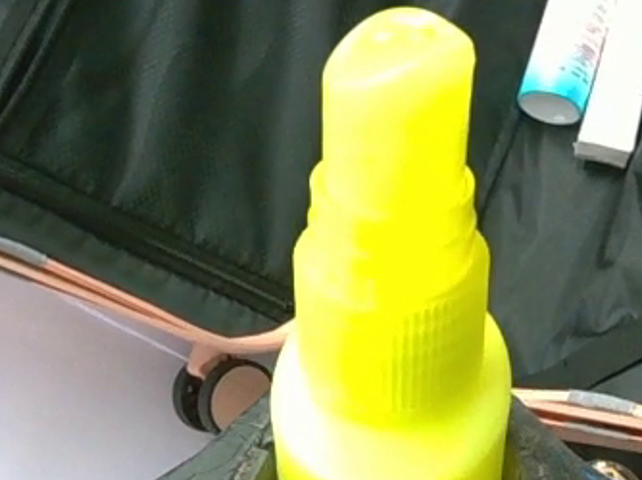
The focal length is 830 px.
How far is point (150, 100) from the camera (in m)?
0.474
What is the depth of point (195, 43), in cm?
49.1
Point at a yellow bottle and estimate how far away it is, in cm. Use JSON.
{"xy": [395, 369], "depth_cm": 9.5}
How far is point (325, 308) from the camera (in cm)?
9.3
